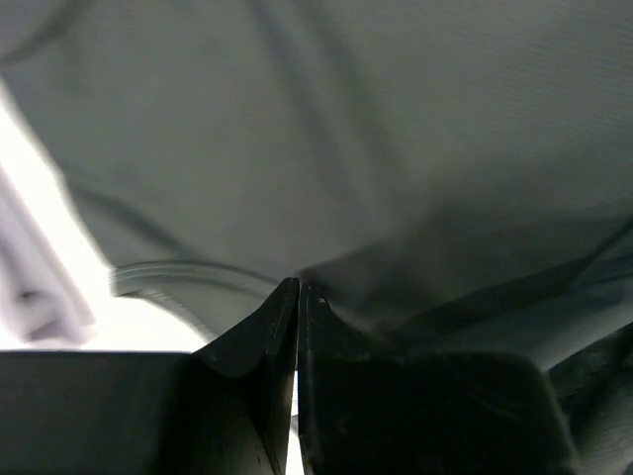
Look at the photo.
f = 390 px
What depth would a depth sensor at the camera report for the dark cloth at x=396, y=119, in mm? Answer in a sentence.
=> From the viewpoint of this photo, the dark cloth at x=396, y=119 is 122 millimeters away.
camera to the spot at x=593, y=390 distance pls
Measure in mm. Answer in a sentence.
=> The camera sees the spot at x=593, y=390 at a depth of 125 millimeters.
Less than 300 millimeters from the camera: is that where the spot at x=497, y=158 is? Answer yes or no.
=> yes
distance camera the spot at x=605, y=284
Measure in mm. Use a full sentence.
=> The distance between the camera and the spot at x=605, y=284 comes out to 117 millimeters.
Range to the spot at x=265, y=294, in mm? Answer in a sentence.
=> Along the camera's viewing axis, the spot at x=265, y=294 is 170 millimeters out.
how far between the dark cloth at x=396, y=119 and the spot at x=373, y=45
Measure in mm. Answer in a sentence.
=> In the real scene, the dark cloth at x=396, y=119 and the spot at x=373, y=45 are separated by 23 millimeters, point to point.
